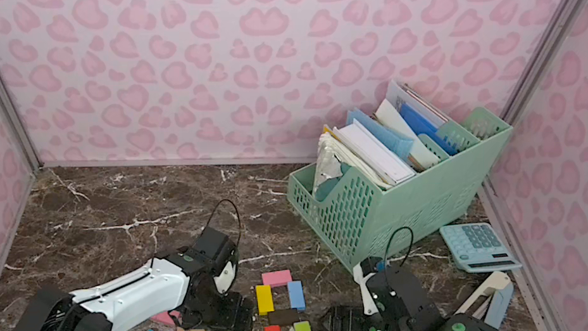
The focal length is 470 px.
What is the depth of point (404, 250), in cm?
106.4
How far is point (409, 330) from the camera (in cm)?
62.2
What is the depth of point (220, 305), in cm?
81.0
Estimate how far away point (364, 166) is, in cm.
86.2
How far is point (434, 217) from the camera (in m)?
1.025
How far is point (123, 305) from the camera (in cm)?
54.5
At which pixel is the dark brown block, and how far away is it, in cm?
(278, 316), 95.9 cm
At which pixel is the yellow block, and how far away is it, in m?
(266, 300), 0.973 m
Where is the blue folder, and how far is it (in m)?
(419, 123), 0.995 m
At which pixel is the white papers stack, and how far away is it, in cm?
(342, 145), 89.8 cm
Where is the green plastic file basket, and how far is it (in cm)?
(366, 225), 89.6 cm
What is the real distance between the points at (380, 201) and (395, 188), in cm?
3.6
